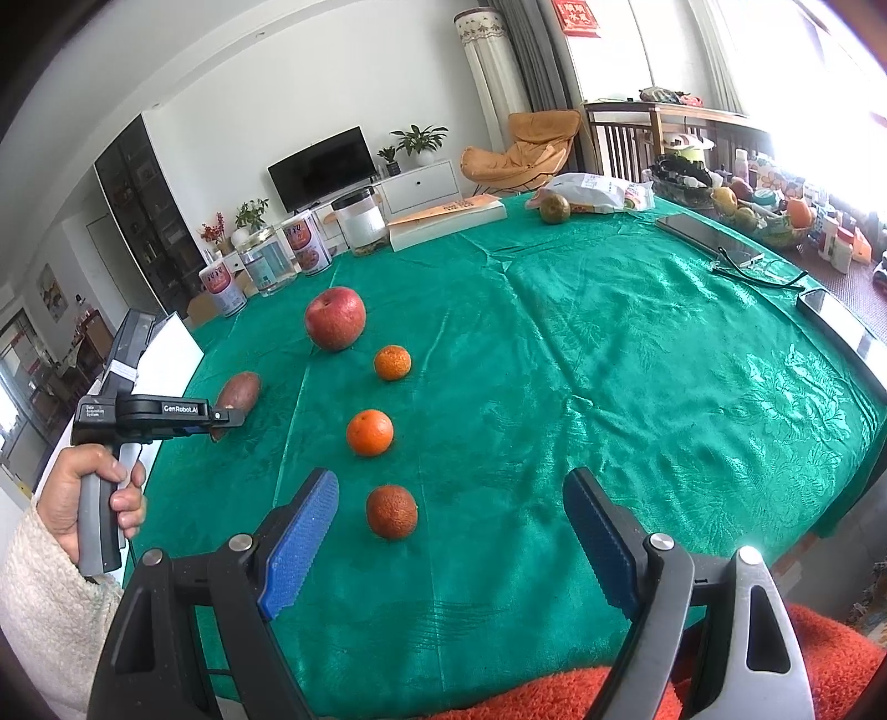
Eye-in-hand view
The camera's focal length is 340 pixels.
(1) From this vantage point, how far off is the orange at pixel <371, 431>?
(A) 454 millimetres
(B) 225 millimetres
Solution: B
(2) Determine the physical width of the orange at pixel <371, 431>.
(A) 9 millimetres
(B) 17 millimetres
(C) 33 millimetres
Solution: C
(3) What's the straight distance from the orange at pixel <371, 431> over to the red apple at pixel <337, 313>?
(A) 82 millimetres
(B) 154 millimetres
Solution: B
